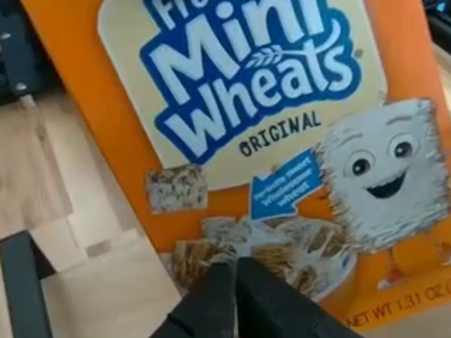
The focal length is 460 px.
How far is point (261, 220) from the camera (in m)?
0.12
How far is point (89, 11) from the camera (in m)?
0.10
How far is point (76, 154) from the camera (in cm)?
44.2
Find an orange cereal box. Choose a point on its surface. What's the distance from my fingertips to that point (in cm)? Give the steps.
Where the fingertips would meet: at (238, 274), depth ≈ 10.9 cm
Orange cereal box: at (255, 85), depth ≈ 10.9 cm
Forward = object depth - fingertip depth = 10.9 - 10.9 = 0.0 cm
Right of the fingertips ≈ 0.4 cm
Down from the fingertips ≈ -4.5 cm
Total distance = sqrt(forward^2 + right^2 + down^2) = sqrt(0.0^2 + 0.4^2 + (-4.5)^2) = 4.5 cm
